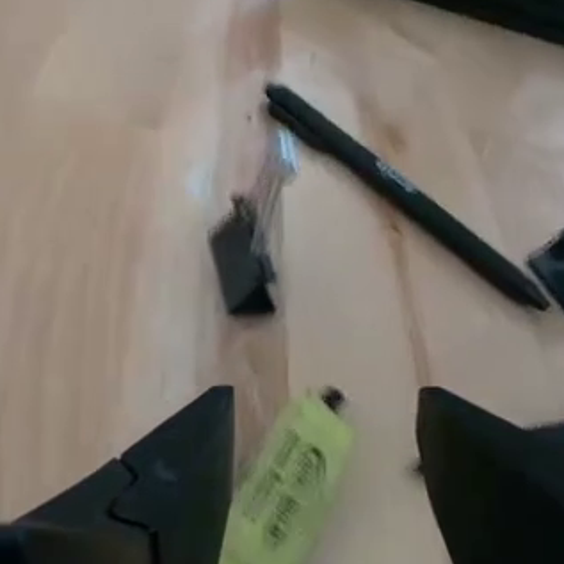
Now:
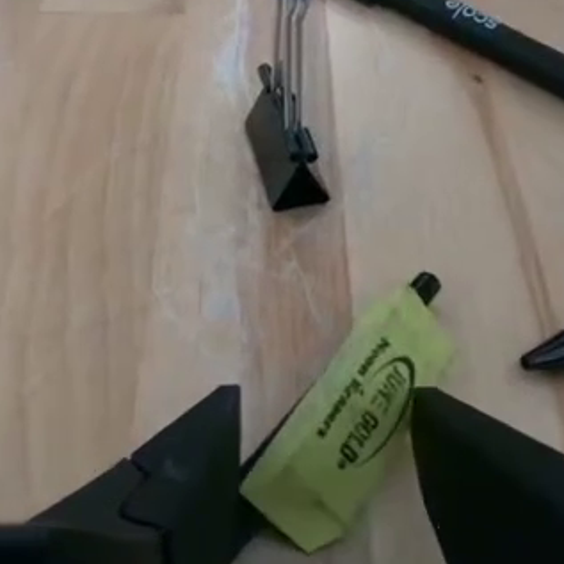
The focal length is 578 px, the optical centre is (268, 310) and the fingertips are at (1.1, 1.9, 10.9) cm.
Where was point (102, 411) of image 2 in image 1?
[71, 473]
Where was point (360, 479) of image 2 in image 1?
[288, 556]
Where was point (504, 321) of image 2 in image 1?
[401, 429]
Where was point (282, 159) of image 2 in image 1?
[243, 275]
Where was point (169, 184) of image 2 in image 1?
[142, 276]
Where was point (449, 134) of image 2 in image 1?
[371, 270]
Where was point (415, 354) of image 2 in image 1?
[324, 449]
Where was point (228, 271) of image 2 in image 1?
[188, 361]
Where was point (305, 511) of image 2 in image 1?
out of view
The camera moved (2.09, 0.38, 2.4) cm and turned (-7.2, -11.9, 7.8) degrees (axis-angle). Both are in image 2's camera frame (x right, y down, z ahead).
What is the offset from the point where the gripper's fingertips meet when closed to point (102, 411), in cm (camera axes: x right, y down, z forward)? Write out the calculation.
In image 1: (71, 473)
Lens distortion: small
Without the rotation = (71, 473) rotated by (7.2, 11.9, -7.8) degrees = (218, 407)
Disparity in x = 218 - 102 = 116 px
Pixels from centre = 218 - 268 = -50 px
Depth = (focal length * move right - pixels from centre * move ahead) / disparity = (578 * 2.09 - (-50) * 2.4) / 116 = (1208.02 - (-120)) / 116 = 1328.02 / 116 = 11.4 cm
Right of the camera = (x - centre x) * depth / focal length = (102 - 268) * 11.4 / 578 = -3.3 cm
Down from the camera = (y - centre y) * depth / focal length = (411 - 310) * 11.4 / 578 = 2.0 cm
From the fingertips = (right, down, depth) - fingertips = (-3.3, 2.0, 11.4) - (1.1, 1.9, 10.9) = (-4.4, 0.1, 0.5) cm
Between the fingers? maybe
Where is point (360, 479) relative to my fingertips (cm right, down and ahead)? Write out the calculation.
In image 1: (288, 556)
Lens distortion: small
Without the rotation = (288, 556) rotated by (7.2, 11.9, -7.8) degrees = (436, 468)
Disparity in x = 436 - 360 = 76 px
Pixels from centre = 436 - 268 = 168 px
Depth = (focal length * move right - pixels from centre * move ahead) / disparity = (578 * 2.09 - 168 * 2.4) / 76 = (1208.02 - 403.2) / 76 = 804.82 / 76 = 10.6 cm
Right of the camera = (x - centre x) * depth / focal length = (360 - 268) * 10.6 / 578 = 1.7 cm
Down from the camera = (y - centre y) * depth / focal length = (479 - 310) * 10.6 / 578 = 3.1 cm
From the fingertips = (right, down, depth) - fingertips = (1.7, 3.1, 10.6) - (1.1, 1.9, 10.9) = (0.6, 1.2, -0.3) cm
Between the fingers? maybe
